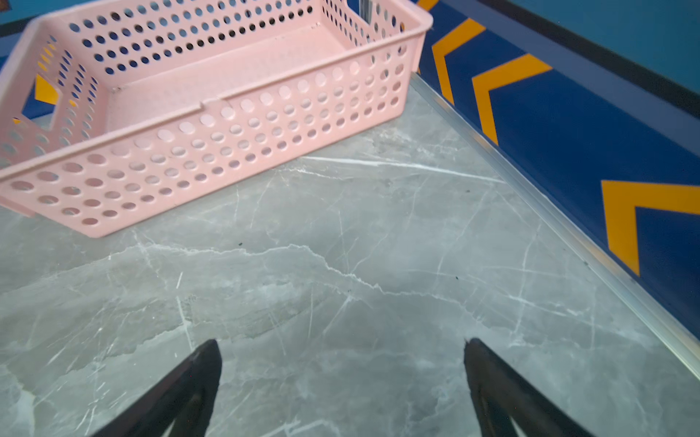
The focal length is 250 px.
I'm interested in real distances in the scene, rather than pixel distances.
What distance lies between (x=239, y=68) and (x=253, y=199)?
0.209 meters

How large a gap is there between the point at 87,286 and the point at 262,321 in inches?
5.80

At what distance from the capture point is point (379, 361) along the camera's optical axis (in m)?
0.153

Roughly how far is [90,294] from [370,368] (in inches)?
8.54

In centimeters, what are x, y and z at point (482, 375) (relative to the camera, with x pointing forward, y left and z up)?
(8.2, -4.7, -5.1)

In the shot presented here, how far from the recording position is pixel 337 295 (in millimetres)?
175

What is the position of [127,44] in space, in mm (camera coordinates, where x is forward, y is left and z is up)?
(303, 265, 194)

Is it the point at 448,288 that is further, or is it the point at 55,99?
the point at 55,99

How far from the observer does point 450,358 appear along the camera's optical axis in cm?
15.1

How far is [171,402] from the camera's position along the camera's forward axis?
6.9cm

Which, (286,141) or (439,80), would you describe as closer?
(286,141)

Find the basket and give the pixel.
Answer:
[227, 151]

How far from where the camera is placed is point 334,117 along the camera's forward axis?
22.4 cm

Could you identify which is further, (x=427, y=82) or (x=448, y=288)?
(x=427, y=82)

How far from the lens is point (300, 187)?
0.742ft

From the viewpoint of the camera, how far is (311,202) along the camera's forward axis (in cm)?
21.7

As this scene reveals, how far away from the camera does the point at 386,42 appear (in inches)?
7.37

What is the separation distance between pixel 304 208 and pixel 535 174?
24.6cm
